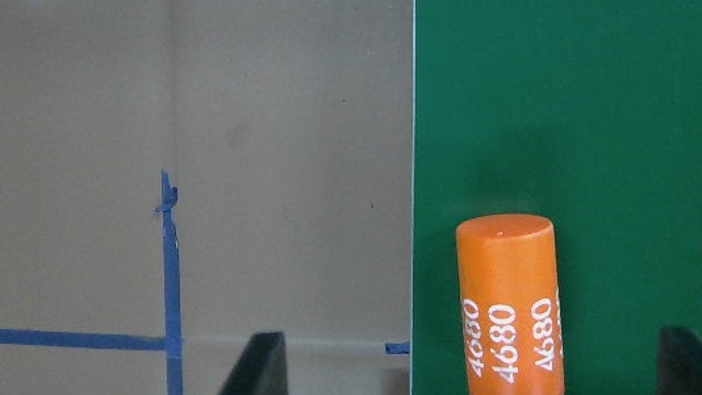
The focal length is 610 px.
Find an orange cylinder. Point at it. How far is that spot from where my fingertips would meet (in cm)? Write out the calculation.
Where the fingertips would meet: at (469, 348), depth ≈ 16.0 cm
Orange cylinder: at (506, 249), depth ≈ 26.4 cm
Ahead = object depth - fingertip depth = 26.4 - 16.0 = 10.4 cm
Right of the fingertips ≈ 2.3 cm
Down from the fingertips ≈ -0.4 cm
Total distance = sqrt(ahead^2 + right^2 + down^2) = sqrt(10.4^2 + 2.3^2 + (-0.4)^2) = 10.7 cm
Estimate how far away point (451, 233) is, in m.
0.304
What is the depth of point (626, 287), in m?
0.303
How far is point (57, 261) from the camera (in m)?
0.396
